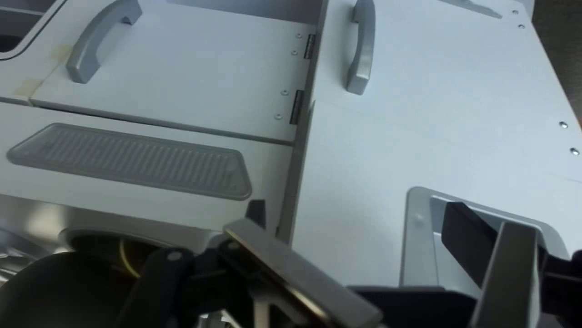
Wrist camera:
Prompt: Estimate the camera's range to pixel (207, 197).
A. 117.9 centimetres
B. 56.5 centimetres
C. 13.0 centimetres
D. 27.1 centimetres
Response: D. 27.1 centimetres

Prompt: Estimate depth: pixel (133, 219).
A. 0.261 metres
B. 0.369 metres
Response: A. 0.261 metres

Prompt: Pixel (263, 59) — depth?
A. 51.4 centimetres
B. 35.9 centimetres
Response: B. 35.9 centimetres

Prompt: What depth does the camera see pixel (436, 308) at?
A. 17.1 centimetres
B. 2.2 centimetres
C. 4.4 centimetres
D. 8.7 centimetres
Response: D. 8.7 centimetres

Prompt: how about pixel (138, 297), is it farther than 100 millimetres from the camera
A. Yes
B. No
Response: B. No

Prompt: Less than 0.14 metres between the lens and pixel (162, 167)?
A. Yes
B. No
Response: B. No

